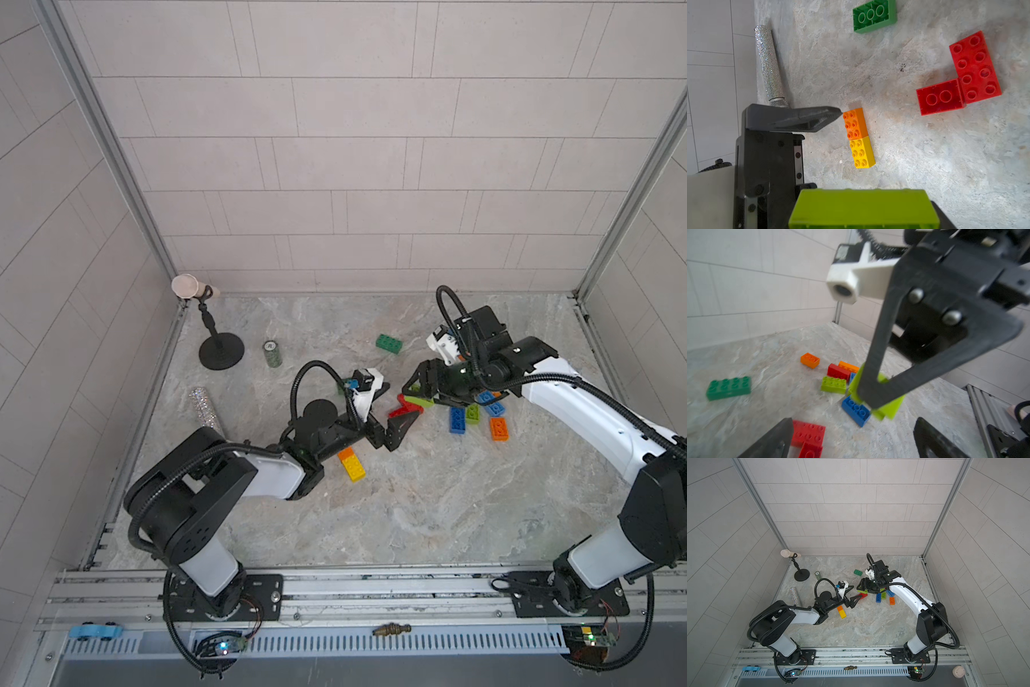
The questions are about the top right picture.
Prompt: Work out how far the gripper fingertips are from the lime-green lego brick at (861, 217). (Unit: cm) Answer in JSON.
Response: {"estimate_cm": 2.8}

